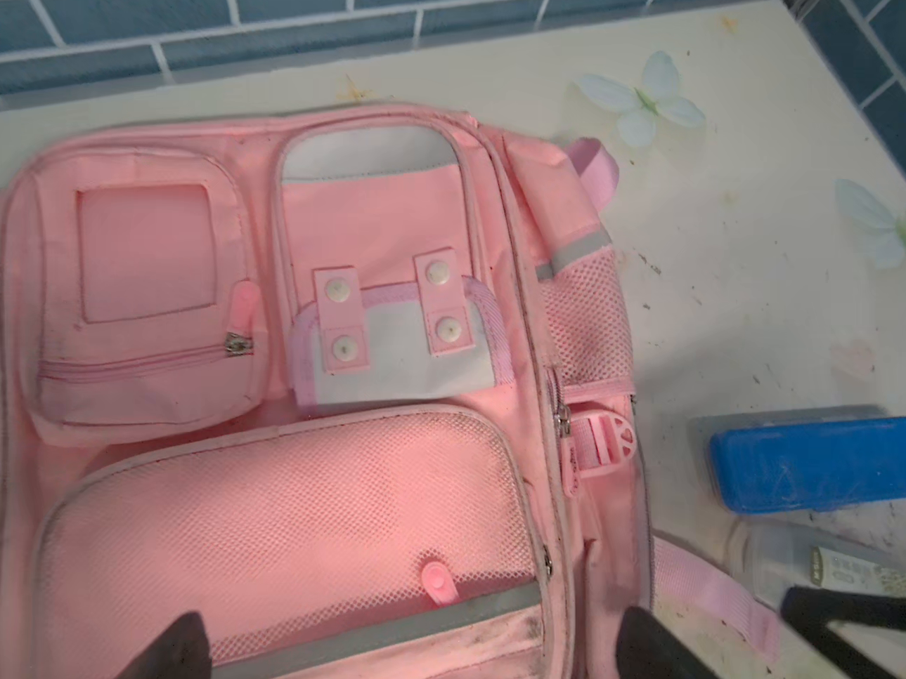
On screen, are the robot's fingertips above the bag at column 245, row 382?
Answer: No.
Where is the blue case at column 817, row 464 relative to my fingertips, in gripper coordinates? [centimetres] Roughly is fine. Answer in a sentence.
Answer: Measured from the fingertips in gripper coordinates, the blue case at column 817, row 464 lies 27 centimetres to the right, 11 centimetres down and 18 centimetres forward.
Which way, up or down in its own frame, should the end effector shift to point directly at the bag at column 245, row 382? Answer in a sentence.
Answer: To aim directly at the bag at column 245, row 382, the end effector must shift, in its own frame, down.
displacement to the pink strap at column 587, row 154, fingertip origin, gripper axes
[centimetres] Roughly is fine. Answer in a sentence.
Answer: Your fingertips get to the pink strap at column 587, row 154 if you move the hand 13 centimetres to the right, 6 centimetres up and 29 centimetres forward.
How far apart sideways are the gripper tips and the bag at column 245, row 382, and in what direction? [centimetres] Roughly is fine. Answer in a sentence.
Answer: The left/right displacement of the bag at column 245, row 382 relative to the tool tip is 8 centimetres to the left.
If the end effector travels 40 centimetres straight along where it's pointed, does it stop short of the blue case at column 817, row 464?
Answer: no
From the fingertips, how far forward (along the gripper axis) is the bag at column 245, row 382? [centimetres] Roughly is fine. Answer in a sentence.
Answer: Depth-wise, along the approach, the bag at column 245, row 382 lies in front of the fingers by 16 centimetres.
